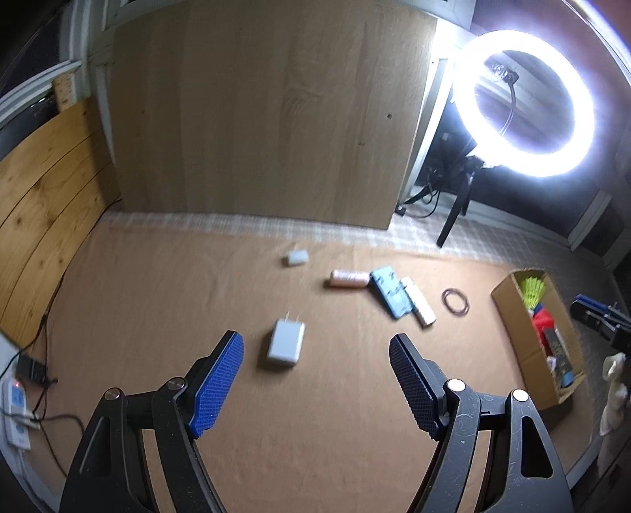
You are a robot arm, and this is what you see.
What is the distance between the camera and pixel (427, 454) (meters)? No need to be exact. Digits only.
0.21
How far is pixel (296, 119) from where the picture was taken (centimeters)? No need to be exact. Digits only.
31
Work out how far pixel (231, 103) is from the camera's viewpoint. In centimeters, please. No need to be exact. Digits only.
28
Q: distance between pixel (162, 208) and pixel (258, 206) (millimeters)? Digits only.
196
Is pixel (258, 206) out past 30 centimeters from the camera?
Yes.
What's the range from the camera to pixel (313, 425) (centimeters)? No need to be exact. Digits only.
23
